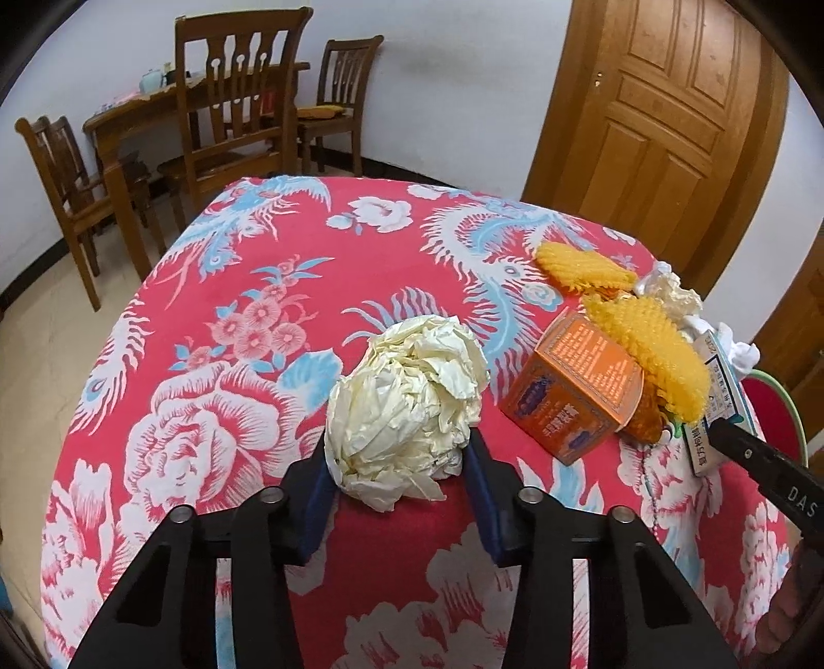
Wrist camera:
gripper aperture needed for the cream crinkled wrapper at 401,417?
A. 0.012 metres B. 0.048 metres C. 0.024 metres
B
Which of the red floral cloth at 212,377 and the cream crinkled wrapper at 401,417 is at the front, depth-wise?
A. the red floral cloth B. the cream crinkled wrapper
B
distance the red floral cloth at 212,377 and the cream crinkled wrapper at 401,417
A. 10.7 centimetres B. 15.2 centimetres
A
